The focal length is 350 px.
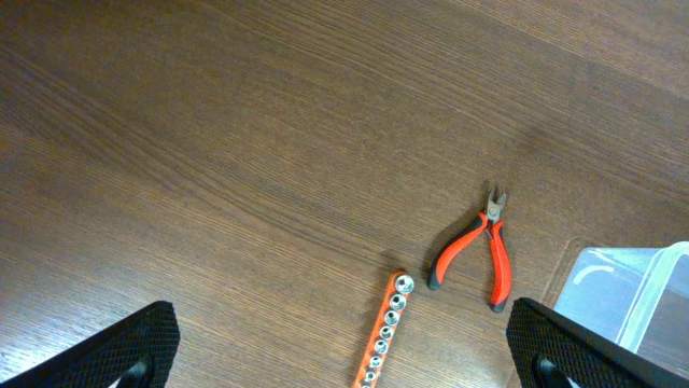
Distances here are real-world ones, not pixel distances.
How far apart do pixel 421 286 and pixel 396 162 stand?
0.12 meters

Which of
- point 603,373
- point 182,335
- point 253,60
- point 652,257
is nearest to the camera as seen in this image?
point 603,373

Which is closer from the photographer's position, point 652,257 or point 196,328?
point 652,257

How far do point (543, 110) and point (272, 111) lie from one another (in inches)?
10.26

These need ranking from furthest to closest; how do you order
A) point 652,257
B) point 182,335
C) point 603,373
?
point 182,335 → point 652,257 → point 603,373

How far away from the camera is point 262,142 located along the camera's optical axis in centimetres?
32.6

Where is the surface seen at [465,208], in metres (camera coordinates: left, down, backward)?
(-0.112, 0.013, -0.327)

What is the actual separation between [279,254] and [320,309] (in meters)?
0.06

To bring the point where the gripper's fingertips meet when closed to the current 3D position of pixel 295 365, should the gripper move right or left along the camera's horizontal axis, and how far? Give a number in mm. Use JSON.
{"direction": "left", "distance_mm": 44}

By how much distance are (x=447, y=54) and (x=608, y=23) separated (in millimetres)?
169

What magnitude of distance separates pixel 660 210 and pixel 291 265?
356mm

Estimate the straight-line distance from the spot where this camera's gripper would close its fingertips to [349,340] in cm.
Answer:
23.9

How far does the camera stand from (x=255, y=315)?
0.31 metres

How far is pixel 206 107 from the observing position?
1.075ft

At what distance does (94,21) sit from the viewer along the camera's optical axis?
332 mm

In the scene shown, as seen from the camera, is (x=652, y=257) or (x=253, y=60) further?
(x=253, y=60)

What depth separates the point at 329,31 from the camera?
338 mm

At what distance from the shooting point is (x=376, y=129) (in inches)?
13.02

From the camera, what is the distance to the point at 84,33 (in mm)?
330

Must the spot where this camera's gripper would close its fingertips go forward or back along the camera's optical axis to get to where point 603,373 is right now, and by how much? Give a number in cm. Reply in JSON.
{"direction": "back", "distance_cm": 3.3}

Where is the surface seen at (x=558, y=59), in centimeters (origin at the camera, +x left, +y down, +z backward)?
(-21.0, -13.4, -34.2)

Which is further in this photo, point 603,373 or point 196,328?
point 196,328

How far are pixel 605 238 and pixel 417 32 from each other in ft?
0.88

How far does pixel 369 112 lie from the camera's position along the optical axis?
33.2 cm

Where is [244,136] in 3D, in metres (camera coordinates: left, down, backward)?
(0.094, -0.055, -0.327)

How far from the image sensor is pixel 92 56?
1.079ft

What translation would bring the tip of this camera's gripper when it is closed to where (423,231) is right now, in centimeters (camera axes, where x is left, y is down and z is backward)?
(-7.3, 0.0, -22.9)
